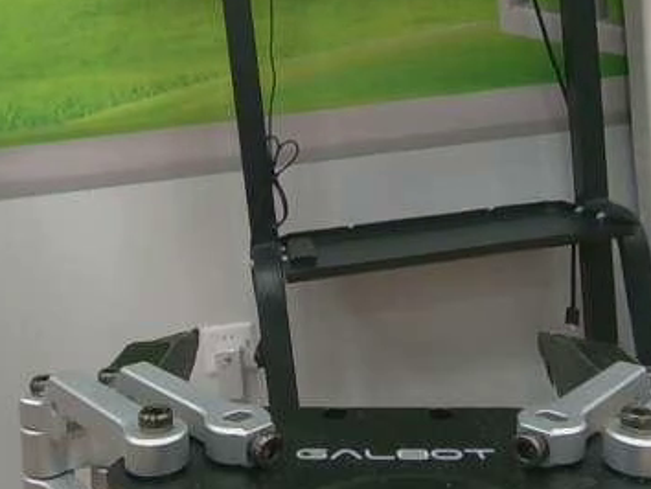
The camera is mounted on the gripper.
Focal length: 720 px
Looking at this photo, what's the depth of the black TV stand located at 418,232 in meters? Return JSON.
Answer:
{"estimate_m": 1.066}
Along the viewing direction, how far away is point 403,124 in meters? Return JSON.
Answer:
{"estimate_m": 1.192}
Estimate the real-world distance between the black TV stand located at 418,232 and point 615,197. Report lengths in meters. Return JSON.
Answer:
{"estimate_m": 0.393}
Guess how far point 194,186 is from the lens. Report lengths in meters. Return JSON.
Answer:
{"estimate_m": 1.194}
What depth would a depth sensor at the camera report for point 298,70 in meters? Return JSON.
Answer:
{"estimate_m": 1.164}
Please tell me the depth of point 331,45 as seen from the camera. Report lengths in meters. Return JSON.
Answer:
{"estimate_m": 1.158}
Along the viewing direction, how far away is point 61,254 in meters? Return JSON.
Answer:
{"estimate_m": 1.206}
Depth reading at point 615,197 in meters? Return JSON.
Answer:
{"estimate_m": 1.217}
